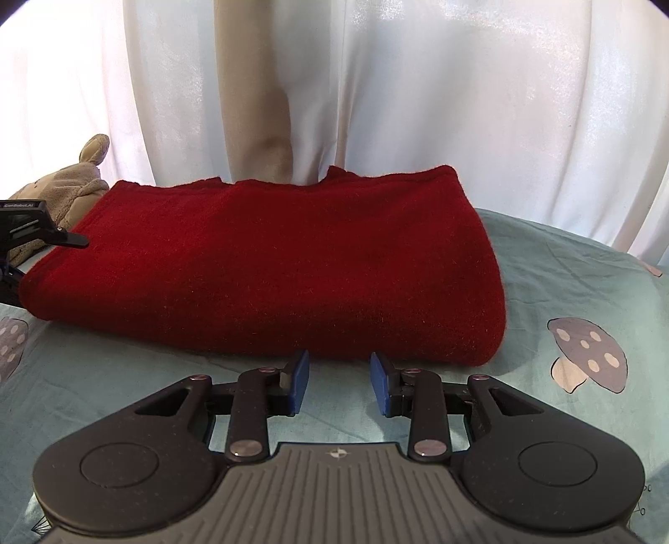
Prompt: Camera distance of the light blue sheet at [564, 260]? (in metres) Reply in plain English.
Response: 0.317 m or so.

